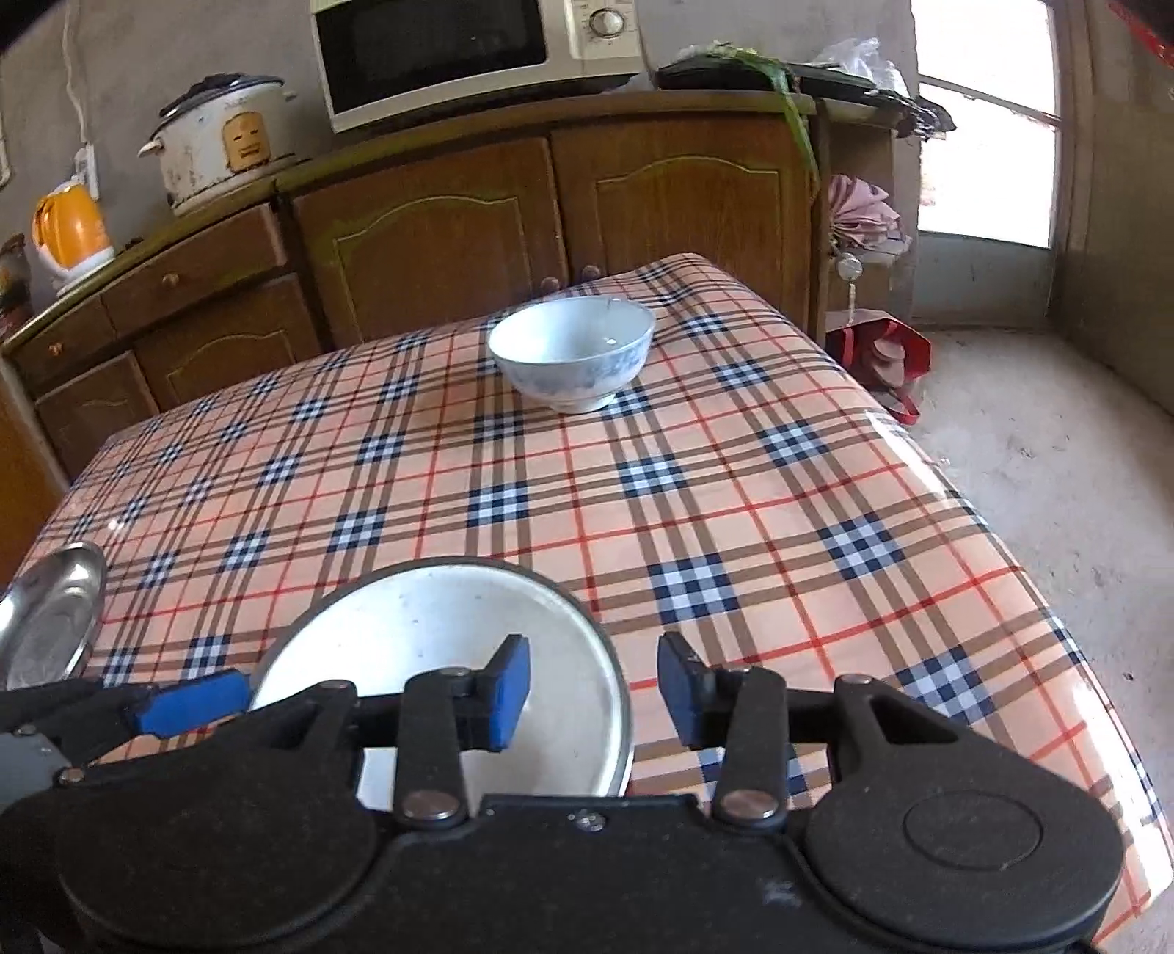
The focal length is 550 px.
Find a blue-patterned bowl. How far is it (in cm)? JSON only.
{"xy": [540, 346], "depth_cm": 43.9}
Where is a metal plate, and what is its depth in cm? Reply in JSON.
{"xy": [405, 621], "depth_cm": 19.2}
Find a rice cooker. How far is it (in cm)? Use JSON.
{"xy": [226, 133], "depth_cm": 59.1}
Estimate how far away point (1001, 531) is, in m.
0.798
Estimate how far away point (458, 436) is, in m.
0.416
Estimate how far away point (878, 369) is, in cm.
96.7
